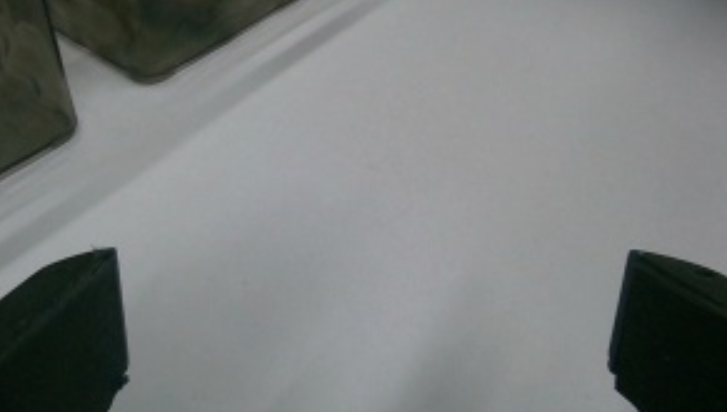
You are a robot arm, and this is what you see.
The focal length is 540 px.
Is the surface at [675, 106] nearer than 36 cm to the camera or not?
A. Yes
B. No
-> A. Yes
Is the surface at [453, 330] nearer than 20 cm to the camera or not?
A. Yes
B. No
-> A. Yes
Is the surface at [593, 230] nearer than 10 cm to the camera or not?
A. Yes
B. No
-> B. No
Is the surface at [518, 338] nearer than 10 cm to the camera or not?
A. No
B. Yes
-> A. No
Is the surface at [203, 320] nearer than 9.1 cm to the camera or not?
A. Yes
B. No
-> B. No
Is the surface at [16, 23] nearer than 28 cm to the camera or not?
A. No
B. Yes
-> B. Yes
